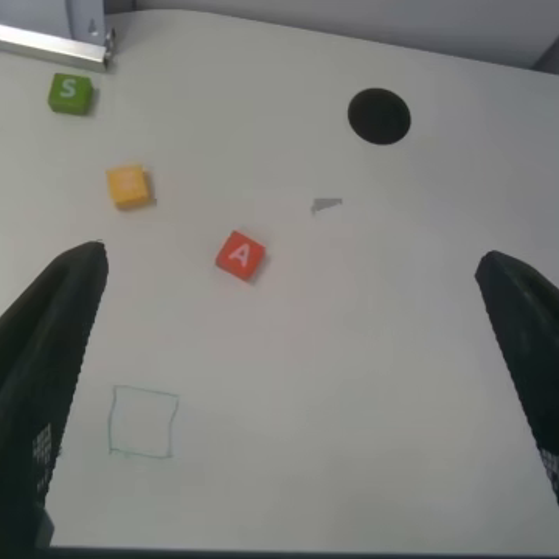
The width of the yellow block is 30mm.
